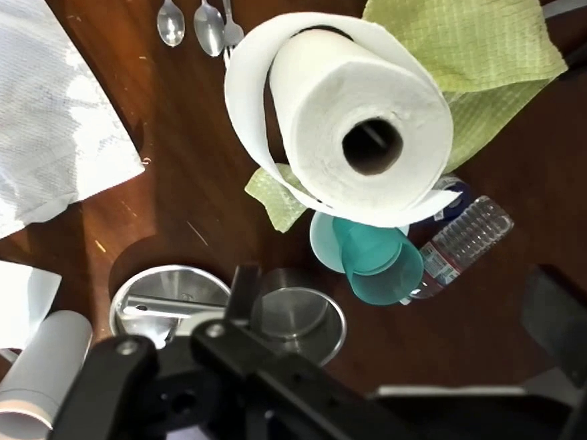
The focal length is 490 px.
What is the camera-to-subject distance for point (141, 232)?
2.198 ft

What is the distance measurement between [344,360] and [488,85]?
19.03 inches

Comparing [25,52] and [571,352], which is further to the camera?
[25,52]

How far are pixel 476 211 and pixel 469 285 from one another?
136 millimetres

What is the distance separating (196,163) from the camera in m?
0.637

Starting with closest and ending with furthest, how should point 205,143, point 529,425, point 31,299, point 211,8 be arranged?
point 529,425 < point 211,8 < point 205,143 < point 31,299

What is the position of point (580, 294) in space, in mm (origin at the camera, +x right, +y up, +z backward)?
(79, -20, -133)

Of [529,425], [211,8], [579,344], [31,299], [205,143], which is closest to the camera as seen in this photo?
[529,425]

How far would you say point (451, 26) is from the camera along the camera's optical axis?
0.538 meters

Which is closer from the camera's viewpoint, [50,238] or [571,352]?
[571,352]

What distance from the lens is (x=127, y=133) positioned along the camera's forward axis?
0.609 meters

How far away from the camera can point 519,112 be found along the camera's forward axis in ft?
2.167

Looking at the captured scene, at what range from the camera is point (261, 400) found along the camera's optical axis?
0.294 ft

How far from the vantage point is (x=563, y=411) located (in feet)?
0.289

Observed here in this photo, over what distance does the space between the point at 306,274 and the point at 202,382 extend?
60.2 centimetres

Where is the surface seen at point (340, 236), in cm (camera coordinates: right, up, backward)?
(6.0, -2.1, -62.9)

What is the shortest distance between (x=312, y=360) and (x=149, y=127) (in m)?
0.410

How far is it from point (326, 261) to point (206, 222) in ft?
0.570

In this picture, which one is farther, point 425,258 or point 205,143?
point 425,258

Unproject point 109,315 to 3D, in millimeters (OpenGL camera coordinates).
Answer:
(-269, -140, -721)

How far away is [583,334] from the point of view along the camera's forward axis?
0.412ft

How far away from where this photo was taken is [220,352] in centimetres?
10.7

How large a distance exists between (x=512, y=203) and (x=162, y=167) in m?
0.502
